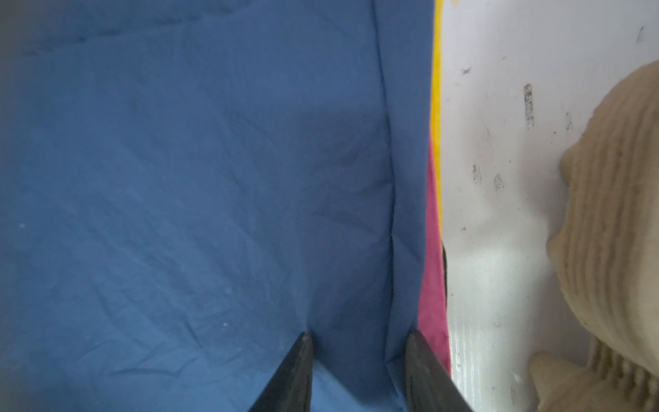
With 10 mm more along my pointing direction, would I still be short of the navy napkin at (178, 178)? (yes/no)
Yes

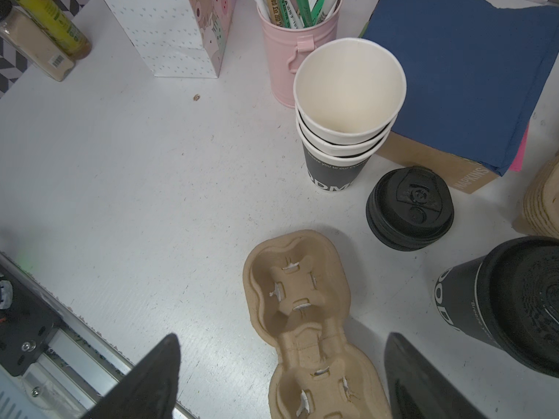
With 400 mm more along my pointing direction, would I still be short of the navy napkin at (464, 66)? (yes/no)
No

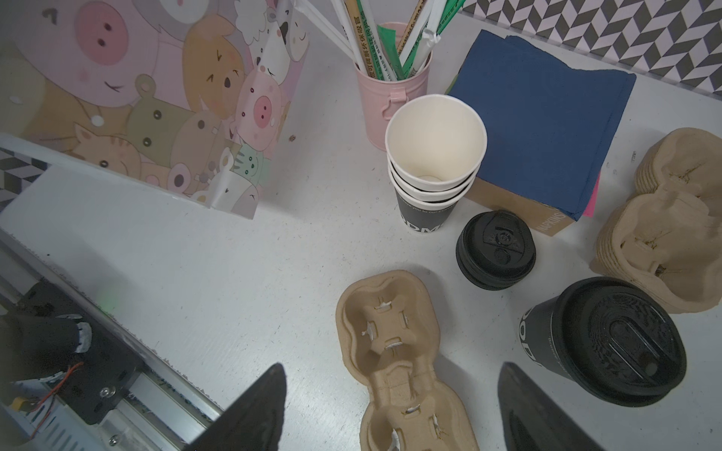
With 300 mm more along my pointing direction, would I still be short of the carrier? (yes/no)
No

